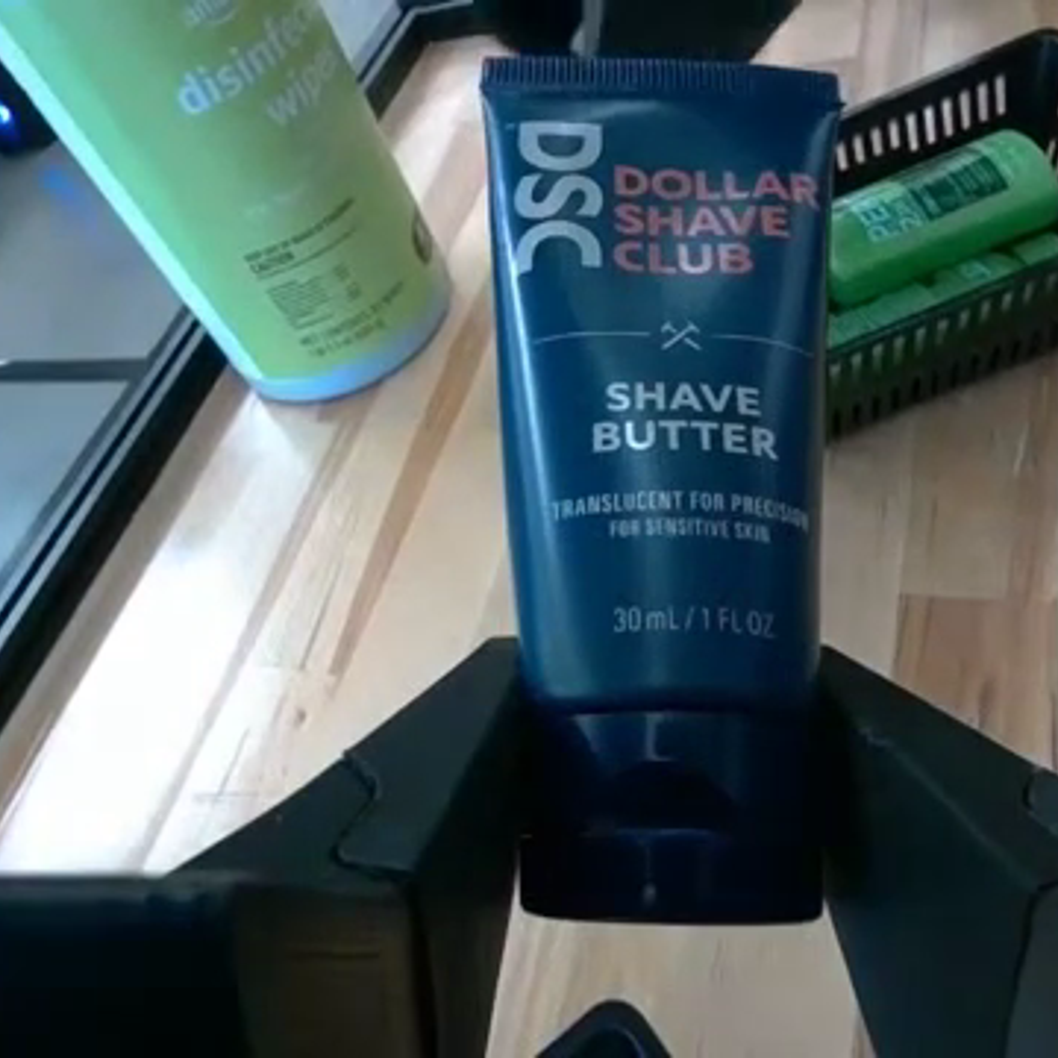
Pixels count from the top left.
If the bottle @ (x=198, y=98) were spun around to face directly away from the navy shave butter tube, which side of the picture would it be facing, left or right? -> left
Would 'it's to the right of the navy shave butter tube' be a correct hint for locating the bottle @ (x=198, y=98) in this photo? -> no
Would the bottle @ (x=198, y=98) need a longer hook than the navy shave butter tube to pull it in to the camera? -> yes
